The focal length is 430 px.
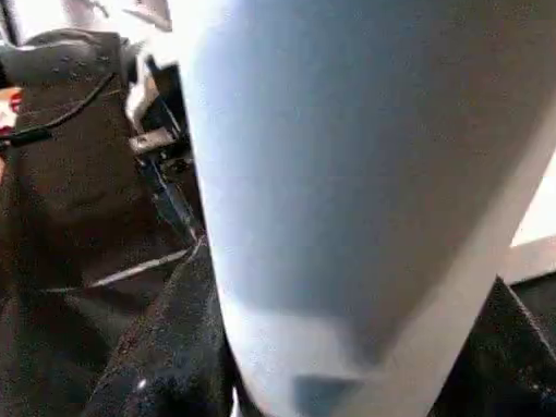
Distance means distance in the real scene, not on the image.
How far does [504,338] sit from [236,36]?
60 mm

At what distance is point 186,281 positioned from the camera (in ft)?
0.26

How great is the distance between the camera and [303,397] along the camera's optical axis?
7.1cm

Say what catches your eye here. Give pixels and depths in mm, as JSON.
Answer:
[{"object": "held leg", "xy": [381, 169], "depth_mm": 46}]

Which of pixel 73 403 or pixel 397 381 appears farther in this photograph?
pixel 73 403

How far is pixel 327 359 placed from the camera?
64mm

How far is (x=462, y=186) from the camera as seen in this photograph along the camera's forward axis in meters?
0.05

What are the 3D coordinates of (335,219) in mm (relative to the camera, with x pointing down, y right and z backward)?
(1, 6, -50)

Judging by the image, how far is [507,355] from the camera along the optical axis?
2.54 inches

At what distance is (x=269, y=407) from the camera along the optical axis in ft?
0.25

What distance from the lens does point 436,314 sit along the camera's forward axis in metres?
0.06

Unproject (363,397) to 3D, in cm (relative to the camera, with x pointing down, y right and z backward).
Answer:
(3.1, 1.4, -6.9)

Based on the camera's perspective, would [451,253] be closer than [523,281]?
Yes

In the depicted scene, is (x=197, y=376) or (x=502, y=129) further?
(x=197, y=376)

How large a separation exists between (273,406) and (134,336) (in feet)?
0.09

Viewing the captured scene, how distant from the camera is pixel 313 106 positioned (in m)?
0.04
